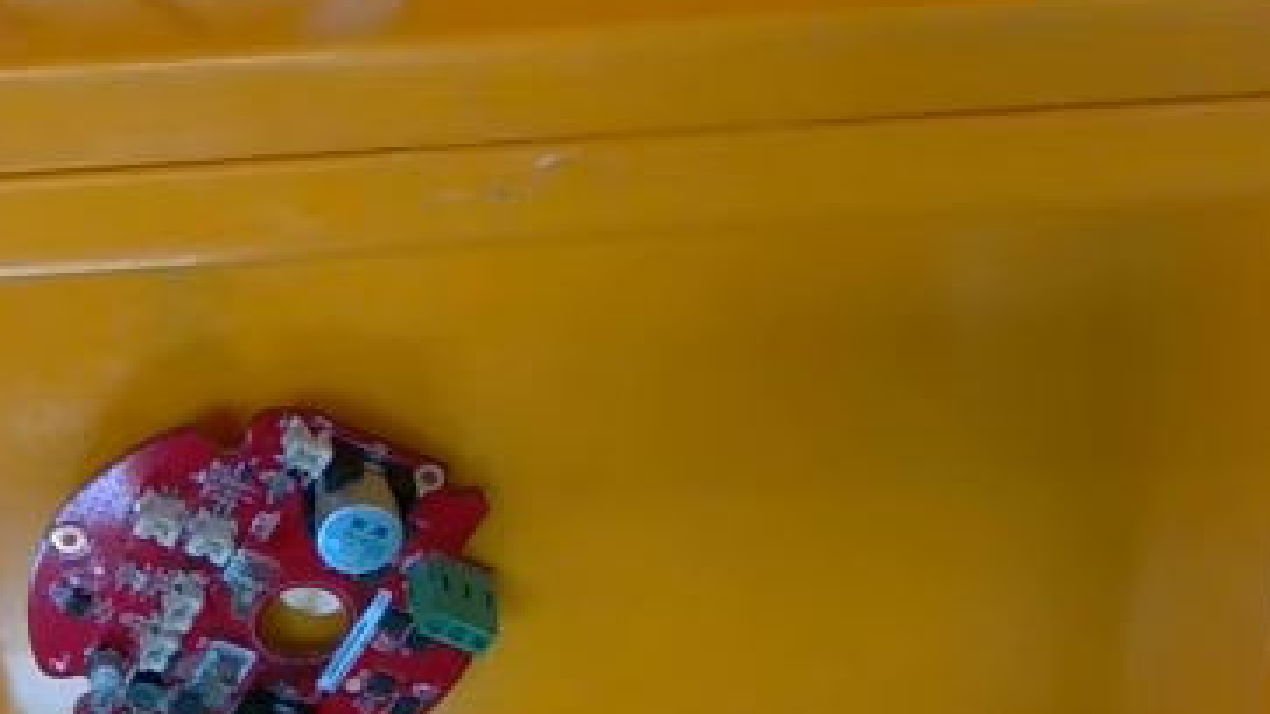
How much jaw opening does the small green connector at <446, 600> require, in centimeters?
1.7cm

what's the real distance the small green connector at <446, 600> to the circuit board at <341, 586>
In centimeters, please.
2.2cm

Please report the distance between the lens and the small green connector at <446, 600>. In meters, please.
0.269m

